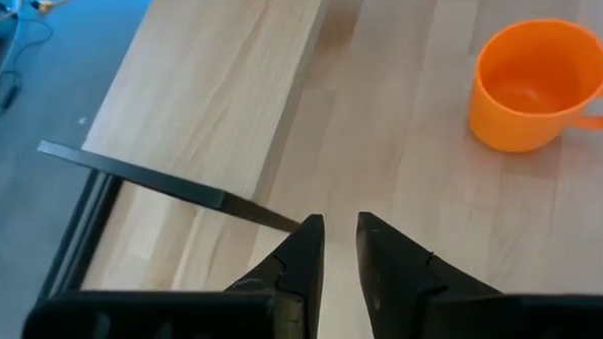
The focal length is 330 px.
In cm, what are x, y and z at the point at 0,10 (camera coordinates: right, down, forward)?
(-225.6, -119.0, 250.6)

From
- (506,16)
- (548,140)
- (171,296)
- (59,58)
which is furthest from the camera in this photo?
(59,58)

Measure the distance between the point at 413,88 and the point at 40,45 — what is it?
9.559 feet

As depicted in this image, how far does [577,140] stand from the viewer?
0.29 meters

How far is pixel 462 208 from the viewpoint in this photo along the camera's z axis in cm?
31.2

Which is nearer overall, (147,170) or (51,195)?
(147,170)

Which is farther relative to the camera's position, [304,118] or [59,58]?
[59,58]

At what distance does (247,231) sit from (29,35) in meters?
3.01

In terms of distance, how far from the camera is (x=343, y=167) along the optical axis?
1.205 ft

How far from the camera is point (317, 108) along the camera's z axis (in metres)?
0.40

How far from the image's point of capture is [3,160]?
82.57 inches

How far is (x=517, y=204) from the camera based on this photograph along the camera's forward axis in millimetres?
296

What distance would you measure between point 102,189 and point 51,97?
2.17 m

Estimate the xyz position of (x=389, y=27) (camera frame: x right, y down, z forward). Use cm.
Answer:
(10.8, -17.4, 40.4)

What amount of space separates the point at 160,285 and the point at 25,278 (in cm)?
187.7

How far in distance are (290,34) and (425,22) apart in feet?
0.69

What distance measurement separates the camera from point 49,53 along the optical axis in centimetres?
228.6

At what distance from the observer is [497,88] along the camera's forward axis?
318 millimetres

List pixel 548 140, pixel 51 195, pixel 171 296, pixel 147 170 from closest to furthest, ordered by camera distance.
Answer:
pixel 171 296
pixel 147 170
pixel 548 140
pixel 51 195

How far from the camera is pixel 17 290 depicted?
67.25 inches

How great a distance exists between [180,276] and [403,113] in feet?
1.06

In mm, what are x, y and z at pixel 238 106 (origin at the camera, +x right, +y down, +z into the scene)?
(-49, -49, 258)

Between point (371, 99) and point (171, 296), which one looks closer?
point (171, 296)
